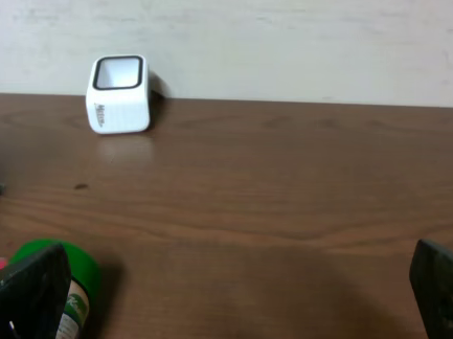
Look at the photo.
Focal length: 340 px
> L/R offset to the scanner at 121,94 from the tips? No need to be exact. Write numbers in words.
Sixteen centimetres left.
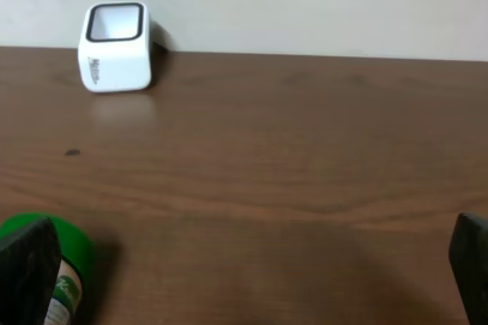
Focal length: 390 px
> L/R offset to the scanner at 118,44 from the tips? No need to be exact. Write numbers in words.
Seventeen centimetres left.
